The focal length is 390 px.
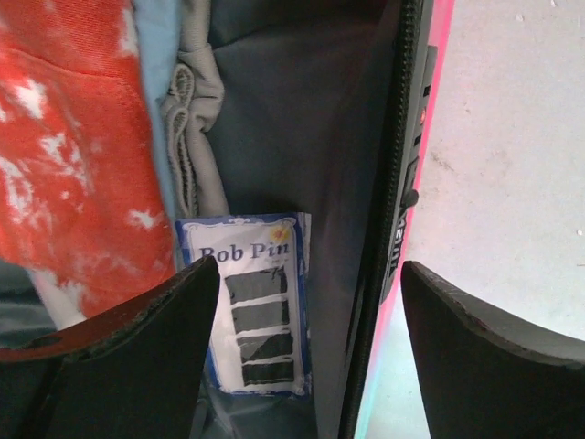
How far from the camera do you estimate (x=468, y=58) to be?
7.52 inches

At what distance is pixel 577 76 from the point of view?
171 mm

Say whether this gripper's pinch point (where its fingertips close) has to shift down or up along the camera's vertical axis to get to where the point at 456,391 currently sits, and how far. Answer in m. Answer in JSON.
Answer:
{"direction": "down", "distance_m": 0.022}

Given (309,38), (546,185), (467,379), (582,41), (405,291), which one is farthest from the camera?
(309,38)

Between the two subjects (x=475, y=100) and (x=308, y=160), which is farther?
(x=308, y=160)

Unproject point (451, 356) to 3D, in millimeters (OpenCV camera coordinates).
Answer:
(38, 33, 92)

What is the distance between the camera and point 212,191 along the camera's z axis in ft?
0.818

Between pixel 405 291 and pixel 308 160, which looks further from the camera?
pixel 308 160

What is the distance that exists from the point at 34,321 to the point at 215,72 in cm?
34.1

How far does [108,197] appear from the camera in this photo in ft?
0.755

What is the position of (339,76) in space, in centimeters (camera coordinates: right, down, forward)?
(2.6, -8.0, 21.7)

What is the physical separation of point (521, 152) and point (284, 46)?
138mm

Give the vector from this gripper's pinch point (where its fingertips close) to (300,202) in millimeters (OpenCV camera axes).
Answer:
(0, -29, 103)

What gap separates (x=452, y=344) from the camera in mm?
92

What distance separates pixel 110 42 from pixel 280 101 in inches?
3.60

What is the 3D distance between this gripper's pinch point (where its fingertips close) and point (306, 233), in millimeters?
103

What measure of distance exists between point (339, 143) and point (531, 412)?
18.5cm

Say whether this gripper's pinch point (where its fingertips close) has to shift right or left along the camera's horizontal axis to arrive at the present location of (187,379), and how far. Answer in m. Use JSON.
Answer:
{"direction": "left", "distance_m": 0.035}

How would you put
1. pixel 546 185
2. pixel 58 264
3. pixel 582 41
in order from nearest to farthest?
pixel 582 41 → pixel 546 185 → pixel 58 264

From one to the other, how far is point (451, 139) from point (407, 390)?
7.25 inches

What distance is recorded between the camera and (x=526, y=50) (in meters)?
0.178

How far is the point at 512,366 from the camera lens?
0.208ft

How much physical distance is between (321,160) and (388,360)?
0.155m

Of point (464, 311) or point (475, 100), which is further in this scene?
point (475, 100)

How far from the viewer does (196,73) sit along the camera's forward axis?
0.221 m

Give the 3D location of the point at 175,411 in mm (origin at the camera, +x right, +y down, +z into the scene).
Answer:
(-31, 50, 104)

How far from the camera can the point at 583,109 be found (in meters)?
0.174
